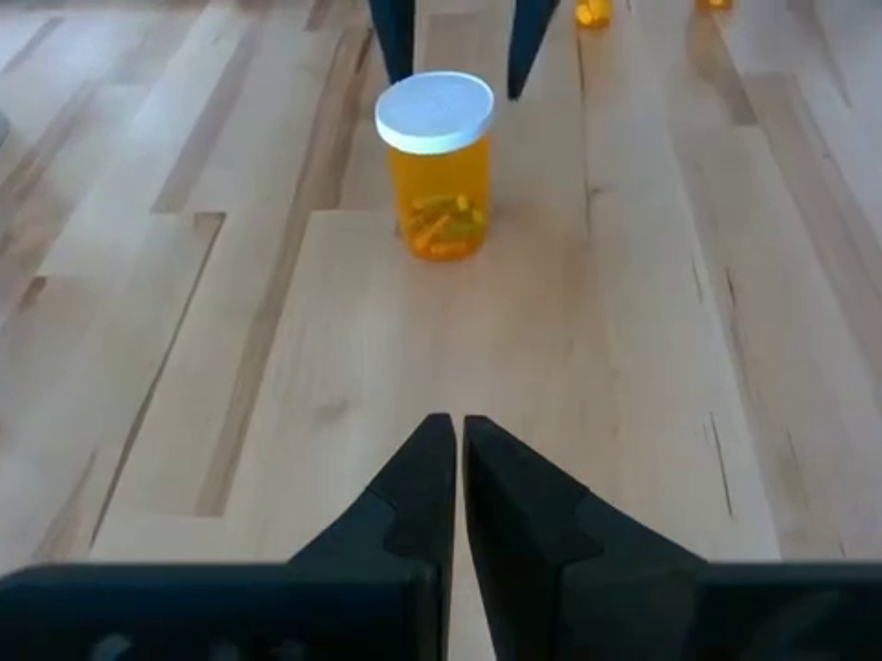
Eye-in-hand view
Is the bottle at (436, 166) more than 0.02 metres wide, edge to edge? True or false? true
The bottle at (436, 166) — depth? about 0.223 metres
